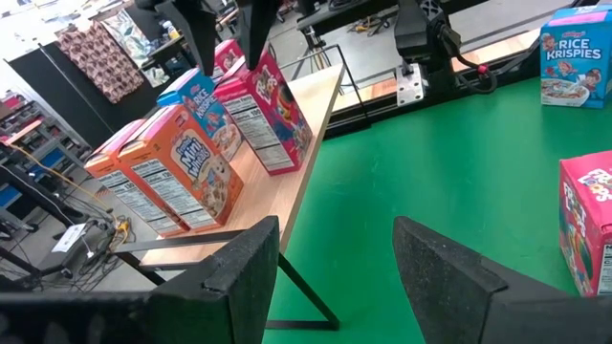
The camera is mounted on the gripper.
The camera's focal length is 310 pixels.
Question: How far do the arm's fingertips sit from the orange box at (170, 154)? Roughly is fine. Tell me briefly.
Answer: Around 24 cm, I'd say.

Question: How far do the arm's fingertips sit from the red box at (253, 94)? Roughly is fine. Tell me briefly.
Answer: Around 22 cm to the red box at (253, 94).

Question: Looking at this photo, what's the depth of the blue cereal box at (189, 90)? Roughly is fine. Tell me briefly.
Answer: Close to 41 cm.

Question: Is the blue cereal box at (189, 90) leftwards compared to the claw?
Answer: yes

Question: What vertical correction in the tool frame aligns the tool tip with the blue cereal box at (189, 90)? Roughly is fine. Tell me briefly.
Answer: About 2 cm up.

